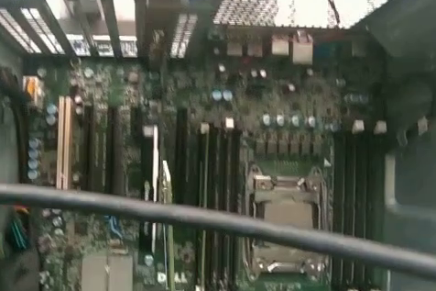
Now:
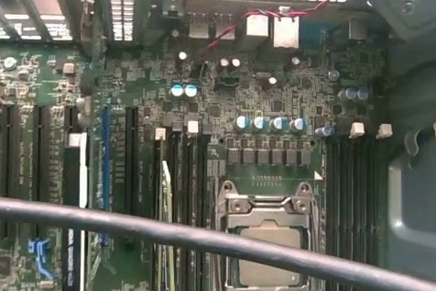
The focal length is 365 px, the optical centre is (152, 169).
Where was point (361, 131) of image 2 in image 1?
[361, 127]
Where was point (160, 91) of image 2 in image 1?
[203, 95]
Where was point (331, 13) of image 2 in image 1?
[338, 36]
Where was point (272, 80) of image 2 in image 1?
[291, 87]
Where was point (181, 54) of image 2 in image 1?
[221, 67]
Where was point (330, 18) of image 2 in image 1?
[338, 39]
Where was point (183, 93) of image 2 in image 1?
[221, 97]
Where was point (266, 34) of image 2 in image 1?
[287, 53]
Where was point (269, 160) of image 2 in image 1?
[288, 149]
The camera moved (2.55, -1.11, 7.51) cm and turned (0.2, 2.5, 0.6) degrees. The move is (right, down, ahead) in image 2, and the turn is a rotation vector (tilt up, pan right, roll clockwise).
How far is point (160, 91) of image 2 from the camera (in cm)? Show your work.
Same point in image 1: (203, 95)
Lens distortion: small
Corrected for the turn = (203, 95) rotated by (-0.2, -2.5, -0.6) degrees = (186, 96)
Shift in x = 186 - 160 = 26 px
Pixels from centre = 186 - 152 = 34 px
Depth = (focal length * move right - pixels from centre * move ahead) / shift = (365 * 2.55 - 34 * 7.51) / 26 = (930.75 - 255.34) / 26 = 675.41 / 26 = 26.0 cm
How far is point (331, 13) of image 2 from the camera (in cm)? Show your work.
Same point in image 1: (338, 36)
Lens distortion: small
Corrected for the turn = (338, 36) rotated by (-0.2, -2.5, -0.6) degrees = (317, 38)
Shift in y = 38 - 13 = 25 px
Pixels from centre = 38 - 169 = -131 px
Depth = (focal length * move down - pixels from centre * move ahead) / shift = (365 * (-1.11) - (-131) * 7.51) / 25 = (-405.15 - (-983.81)) / 25 = 578.66 / 25 = 23.1 cm
